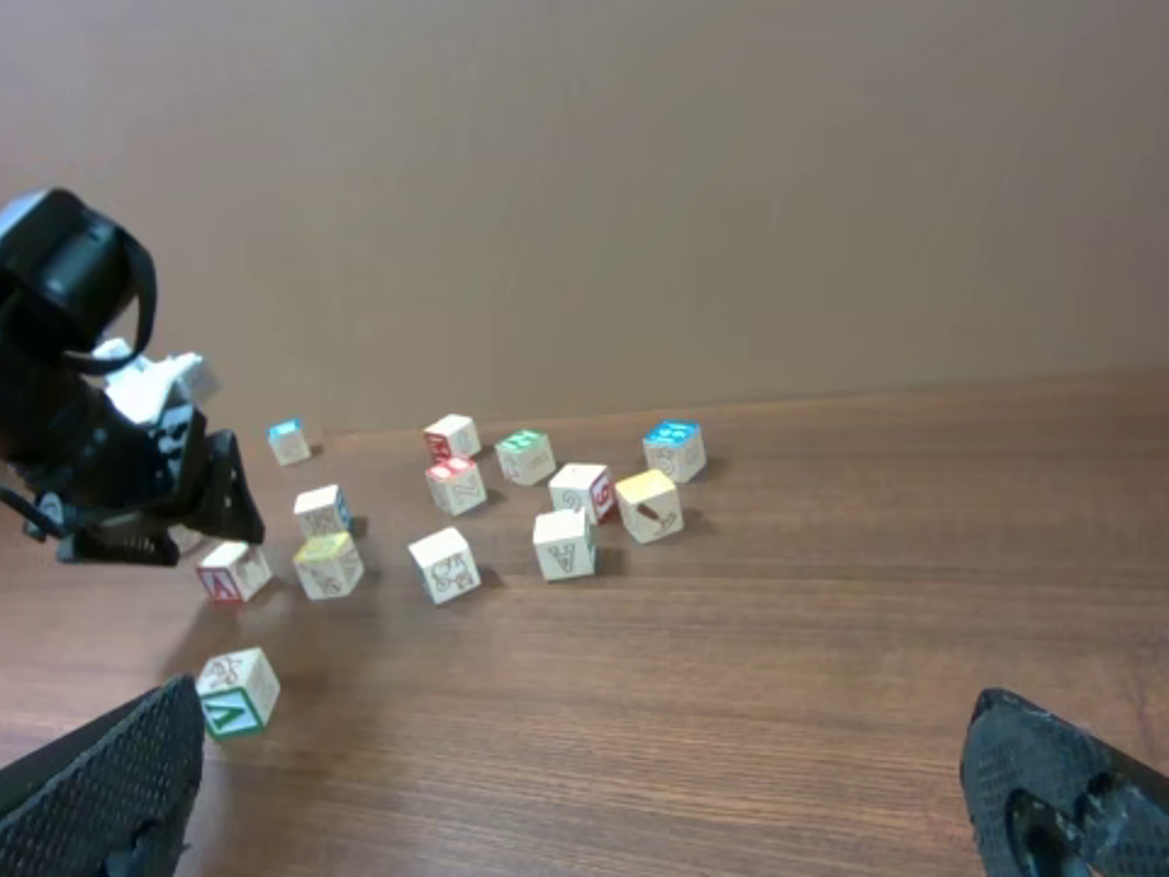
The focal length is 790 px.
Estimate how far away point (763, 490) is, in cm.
49.5
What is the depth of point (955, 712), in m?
0.311
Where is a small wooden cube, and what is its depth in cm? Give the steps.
Location: (237, 680)
Endpoints: (230, 653), (248, 732)
Apparent span = √((248 − 230)² + (732 − 653)²) = 81 px
Real span ≈ 4.0 cm
Distance from the camera = focal length × real span / apparent span = 790 × 4.0 / 81 = 39.0 cm
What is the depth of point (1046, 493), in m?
0.426
